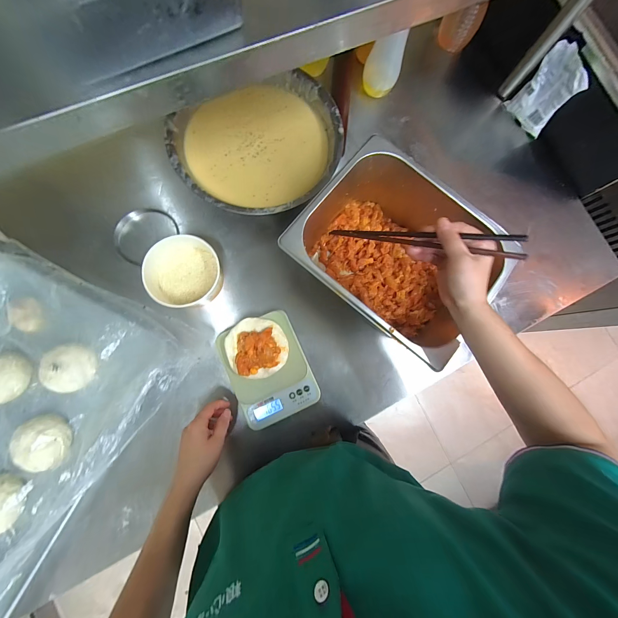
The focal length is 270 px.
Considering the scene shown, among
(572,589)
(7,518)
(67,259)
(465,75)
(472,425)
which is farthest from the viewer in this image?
(472,425)

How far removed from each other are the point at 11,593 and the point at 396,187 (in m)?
0.92

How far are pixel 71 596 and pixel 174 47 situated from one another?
6.315 feet

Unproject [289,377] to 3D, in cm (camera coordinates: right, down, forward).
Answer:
(-3.6, 13.0, 50.7)

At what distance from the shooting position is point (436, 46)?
683 millimetres

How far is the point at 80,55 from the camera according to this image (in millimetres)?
233

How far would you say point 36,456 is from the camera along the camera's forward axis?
446 mm

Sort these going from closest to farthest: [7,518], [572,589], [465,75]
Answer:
[572,589]
[7,518]
[465,75]

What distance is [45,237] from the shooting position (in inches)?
21.18

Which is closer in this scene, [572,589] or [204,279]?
[572,589]

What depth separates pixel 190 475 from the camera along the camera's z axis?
0.37 meters

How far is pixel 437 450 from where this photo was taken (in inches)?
51.41

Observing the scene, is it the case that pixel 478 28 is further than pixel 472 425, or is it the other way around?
pixel 472 425

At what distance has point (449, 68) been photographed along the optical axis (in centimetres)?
70.1

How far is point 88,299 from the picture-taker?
0.46m

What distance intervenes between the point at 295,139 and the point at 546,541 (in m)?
0.65

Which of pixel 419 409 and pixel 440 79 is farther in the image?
pixel 419 409

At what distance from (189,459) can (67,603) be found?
1.52m

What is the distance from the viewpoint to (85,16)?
0.714 feet

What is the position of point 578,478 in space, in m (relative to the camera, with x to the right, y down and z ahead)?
(0.235, 0.147, 0.233)

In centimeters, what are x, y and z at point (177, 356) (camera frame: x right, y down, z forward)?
(-21.9, 7.9, 44.5)

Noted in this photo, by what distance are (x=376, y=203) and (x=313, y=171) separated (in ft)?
0.48

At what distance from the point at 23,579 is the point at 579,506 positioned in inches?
29.20
